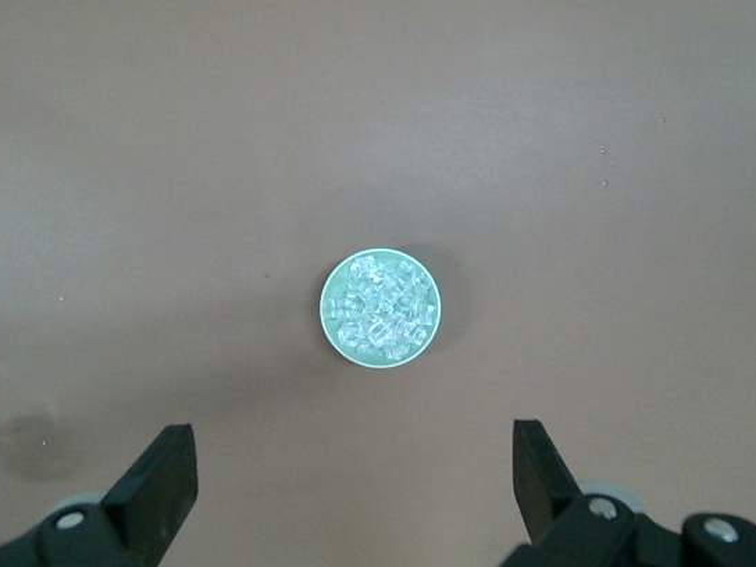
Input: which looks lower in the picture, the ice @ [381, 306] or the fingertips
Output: the fingertips
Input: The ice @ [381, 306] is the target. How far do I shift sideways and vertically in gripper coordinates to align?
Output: 0.4 centimetres to the right, 7.1 centimetres down
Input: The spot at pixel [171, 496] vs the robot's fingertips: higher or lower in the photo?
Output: lower
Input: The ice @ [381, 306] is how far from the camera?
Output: 60.8 centimetres
